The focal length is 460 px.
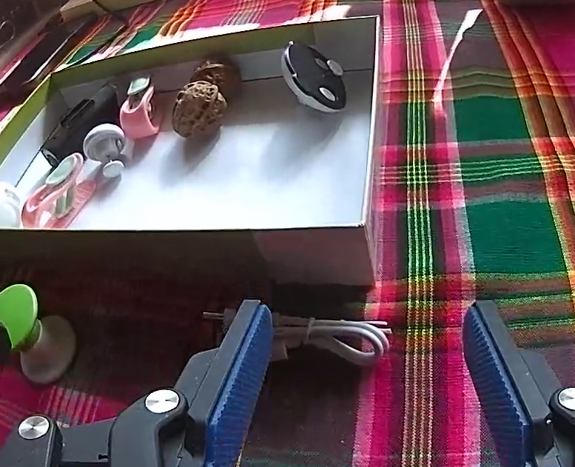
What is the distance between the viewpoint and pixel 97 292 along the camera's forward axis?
197mm

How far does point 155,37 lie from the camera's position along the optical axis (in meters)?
0.363

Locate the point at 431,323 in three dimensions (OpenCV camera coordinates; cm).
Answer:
(4.9, 3.2, 15.1)

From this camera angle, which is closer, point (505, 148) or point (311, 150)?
point (505, 148)

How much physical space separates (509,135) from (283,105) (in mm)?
123

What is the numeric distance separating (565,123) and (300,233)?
15.1 cm

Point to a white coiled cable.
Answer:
[326, 334]

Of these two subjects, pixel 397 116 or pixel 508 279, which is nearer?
pixel 508 279

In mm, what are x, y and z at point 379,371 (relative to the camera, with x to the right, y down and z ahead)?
(29, 47, 145)

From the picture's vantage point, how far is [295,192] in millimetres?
204

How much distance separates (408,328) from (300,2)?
0.975 ft

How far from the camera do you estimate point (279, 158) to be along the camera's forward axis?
0.221m

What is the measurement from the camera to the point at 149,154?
0.251m

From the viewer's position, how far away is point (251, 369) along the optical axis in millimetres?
102

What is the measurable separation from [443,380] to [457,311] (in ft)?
0.086

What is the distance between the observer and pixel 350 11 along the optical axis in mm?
305

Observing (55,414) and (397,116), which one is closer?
(55,414)

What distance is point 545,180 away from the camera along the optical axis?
0.172 m
